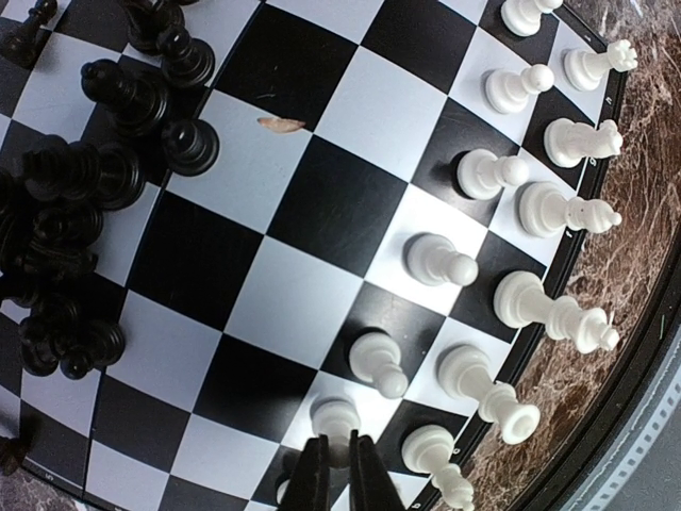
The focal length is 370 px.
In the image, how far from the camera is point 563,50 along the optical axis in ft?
0.35

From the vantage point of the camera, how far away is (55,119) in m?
0.09

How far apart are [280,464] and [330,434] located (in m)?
0.03

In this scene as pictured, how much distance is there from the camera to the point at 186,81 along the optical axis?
85 mm

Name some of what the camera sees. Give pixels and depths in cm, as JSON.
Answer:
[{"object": "white pawn", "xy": [334, 418], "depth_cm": 10.3}]

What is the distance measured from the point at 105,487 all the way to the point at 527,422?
0.15m

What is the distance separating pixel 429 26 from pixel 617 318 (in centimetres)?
17.0

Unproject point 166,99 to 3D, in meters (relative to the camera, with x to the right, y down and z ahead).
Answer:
(-0.044, -0.042, 0.085)

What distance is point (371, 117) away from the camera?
10.0 centimetres

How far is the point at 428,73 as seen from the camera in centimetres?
10.0

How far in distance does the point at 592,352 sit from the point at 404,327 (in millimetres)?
121

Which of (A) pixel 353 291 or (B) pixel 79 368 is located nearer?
(B) pixel 79 368

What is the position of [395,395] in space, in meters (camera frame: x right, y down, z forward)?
(0.017, 0.036, 0.089)

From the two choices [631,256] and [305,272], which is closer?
[305,272]

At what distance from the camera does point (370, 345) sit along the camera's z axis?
105 mm

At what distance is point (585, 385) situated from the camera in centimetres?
15.4

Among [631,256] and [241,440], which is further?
[631,256]

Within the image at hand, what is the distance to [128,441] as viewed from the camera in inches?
4.08
